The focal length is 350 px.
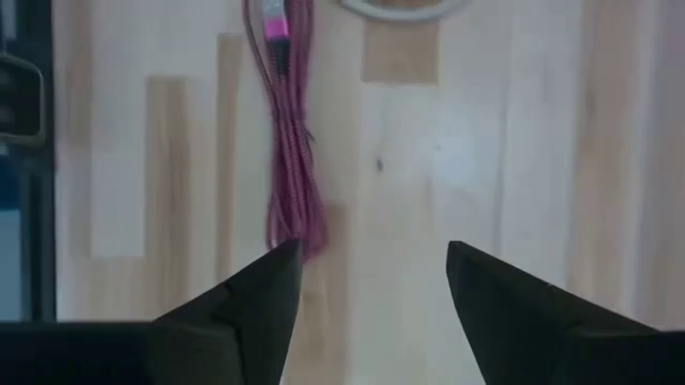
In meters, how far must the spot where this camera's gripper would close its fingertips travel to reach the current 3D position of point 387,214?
0.117

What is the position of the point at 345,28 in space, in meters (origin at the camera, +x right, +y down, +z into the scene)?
(0.000, -0.104, 0.217)

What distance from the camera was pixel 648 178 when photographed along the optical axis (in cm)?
21.4

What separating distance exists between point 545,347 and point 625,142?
21.1cm

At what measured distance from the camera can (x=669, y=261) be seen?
0.711ft

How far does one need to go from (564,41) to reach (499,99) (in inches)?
2.03

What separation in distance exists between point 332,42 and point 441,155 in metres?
0.098

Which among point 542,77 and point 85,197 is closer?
point 542,77

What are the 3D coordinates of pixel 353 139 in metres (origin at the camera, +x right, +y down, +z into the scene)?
(0.006, -0.035, 0.222)

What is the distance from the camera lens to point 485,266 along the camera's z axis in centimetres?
8.6

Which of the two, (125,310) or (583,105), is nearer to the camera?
(583,105)

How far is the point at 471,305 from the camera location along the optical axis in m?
0.090

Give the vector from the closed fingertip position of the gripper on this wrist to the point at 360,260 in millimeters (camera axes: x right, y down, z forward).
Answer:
(0, 23, 118)

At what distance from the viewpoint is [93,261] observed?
23.6cm

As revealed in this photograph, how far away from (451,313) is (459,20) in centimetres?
18.4

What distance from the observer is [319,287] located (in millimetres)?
230

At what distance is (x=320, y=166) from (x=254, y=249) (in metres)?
0.070

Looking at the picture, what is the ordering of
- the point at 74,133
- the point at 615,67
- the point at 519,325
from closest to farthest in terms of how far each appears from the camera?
the point at 519,325 < the point at 615,67 < the point at 74,133

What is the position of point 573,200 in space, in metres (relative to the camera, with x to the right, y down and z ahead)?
(0.143, 0.003, 0.217)

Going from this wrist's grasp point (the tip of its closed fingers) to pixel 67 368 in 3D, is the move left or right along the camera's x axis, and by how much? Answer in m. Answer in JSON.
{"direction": "left", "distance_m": 0.040}

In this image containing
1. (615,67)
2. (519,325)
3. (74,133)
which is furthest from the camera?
(74,133)

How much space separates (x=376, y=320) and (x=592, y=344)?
187 millimetres

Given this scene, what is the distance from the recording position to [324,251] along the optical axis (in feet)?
0.748

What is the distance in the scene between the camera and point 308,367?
0.234 metres

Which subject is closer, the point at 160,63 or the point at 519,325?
the point at 519,325

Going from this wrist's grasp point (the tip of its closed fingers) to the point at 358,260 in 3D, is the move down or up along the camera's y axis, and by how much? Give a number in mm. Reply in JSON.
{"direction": "down", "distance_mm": 23}

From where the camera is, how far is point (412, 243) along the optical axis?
0.225m
